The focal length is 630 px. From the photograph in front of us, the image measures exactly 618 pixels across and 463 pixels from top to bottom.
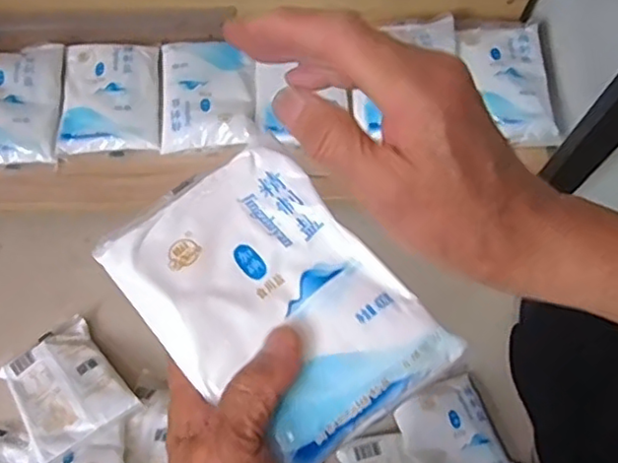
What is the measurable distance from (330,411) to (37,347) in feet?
1.813

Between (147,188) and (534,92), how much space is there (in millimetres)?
449

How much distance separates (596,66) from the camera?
27.11 inches

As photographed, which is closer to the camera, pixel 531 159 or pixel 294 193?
pixel 294 193

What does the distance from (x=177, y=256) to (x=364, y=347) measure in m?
0.098

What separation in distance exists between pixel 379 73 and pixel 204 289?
0.426 ft

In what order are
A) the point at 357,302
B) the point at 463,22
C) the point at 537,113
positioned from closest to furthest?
the point at 357,302 < the point at 537,113 < the point at 463,22

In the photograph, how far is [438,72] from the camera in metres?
0.234

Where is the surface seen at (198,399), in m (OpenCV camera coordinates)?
(-0.050, 0.076, 0.281)

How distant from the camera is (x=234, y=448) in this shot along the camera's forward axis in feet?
0.811

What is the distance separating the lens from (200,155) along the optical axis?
72.0cm

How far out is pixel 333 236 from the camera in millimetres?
308

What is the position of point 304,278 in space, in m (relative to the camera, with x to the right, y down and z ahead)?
(-0.003, 0.023, 0.303)

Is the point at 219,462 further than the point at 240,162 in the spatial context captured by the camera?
No

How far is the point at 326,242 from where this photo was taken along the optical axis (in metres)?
0.308

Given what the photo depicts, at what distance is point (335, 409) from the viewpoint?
27.7 centimetres

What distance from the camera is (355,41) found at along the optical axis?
0.774 feet

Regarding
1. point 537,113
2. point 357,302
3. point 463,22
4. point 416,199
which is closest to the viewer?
point 416,199

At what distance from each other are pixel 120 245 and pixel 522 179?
18.3cm

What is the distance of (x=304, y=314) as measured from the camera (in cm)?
29.1

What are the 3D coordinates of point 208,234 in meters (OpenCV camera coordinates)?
(-0.050, 0.002, 0.308)

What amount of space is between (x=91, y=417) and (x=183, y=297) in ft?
1.484

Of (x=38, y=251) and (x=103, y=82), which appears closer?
(x=103, y=82)
